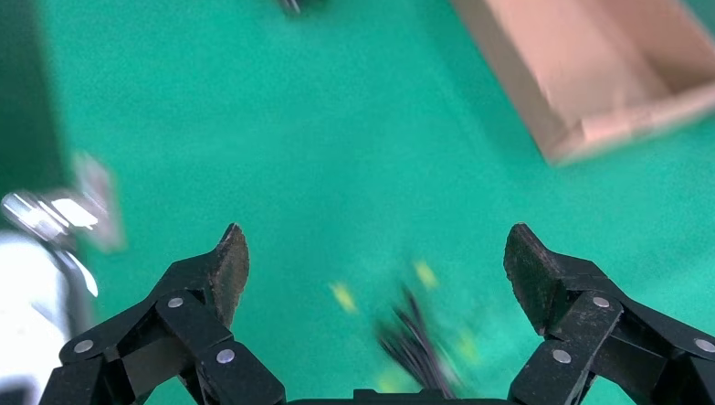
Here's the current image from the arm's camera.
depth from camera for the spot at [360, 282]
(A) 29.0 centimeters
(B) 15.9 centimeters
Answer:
(A)
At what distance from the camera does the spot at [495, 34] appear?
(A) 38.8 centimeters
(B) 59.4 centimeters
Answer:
(A)
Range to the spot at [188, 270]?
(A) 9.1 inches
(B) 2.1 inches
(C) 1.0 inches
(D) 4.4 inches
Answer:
(D)
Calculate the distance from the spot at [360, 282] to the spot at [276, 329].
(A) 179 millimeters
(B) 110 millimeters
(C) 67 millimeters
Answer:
(C)
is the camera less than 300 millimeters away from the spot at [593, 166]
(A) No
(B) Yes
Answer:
(A)
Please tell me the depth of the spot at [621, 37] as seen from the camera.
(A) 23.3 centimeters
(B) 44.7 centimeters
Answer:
(B)
